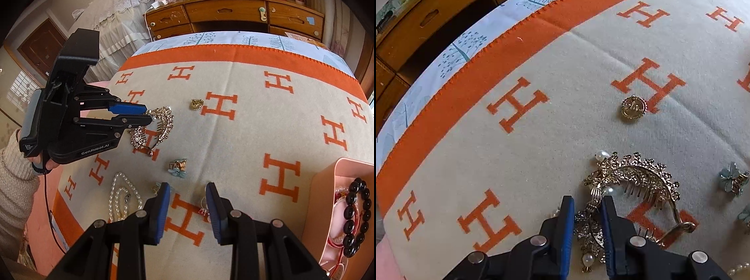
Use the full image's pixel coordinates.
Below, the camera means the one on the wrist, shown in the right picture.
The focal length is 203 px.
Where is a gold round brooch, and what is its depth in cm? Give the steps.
Location: (633, 107)
Edge pixels: (624, 99), (641, 117)
Apparent span = sqrt((641 - 624)^2 + (117 - 99)^2) = 25 px
Physical span: about 1.9 cm
Depth = focal length * physical span / apparent span = 203 * 1.9 / 25 = 15.4 cm
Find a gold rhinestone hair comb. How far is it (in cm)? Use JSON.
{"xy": [634, 181], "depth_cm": 13.1}
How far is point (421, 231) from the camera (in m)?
0.146
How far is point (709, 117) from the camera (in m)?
0.136
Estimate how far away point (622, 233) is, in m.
0.082
